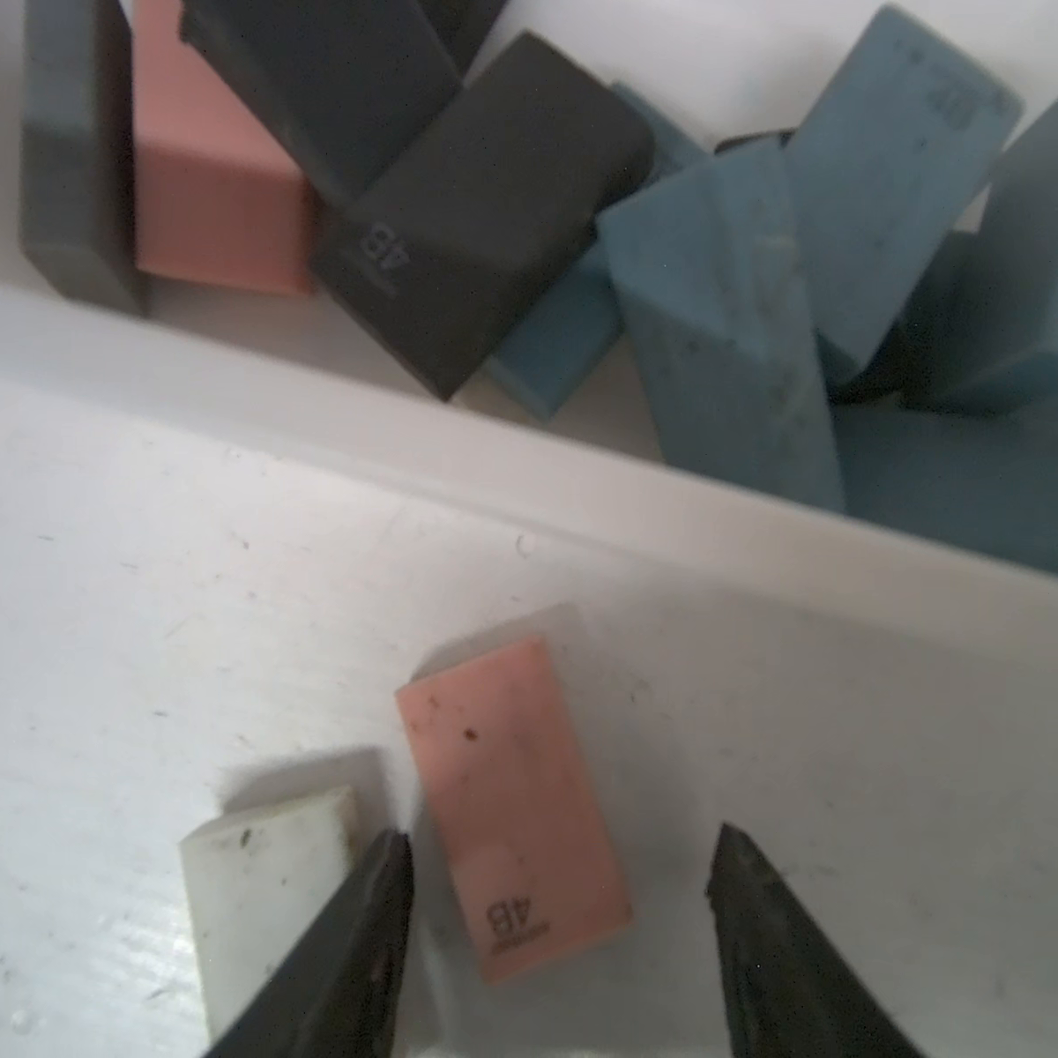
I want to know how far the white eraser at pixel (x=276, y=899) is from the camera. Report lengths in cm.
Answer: 9.1 centimetres
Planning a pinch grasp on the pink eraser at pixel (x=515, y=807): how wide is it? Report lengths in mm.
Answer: 25 millimetres
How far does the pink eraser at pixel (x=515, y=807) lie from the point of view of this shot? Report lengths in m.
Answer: 0.093 metres
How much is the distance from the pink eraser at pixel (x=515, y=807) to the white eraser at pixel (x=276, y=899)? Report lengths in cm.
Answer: 3.9 centimetres
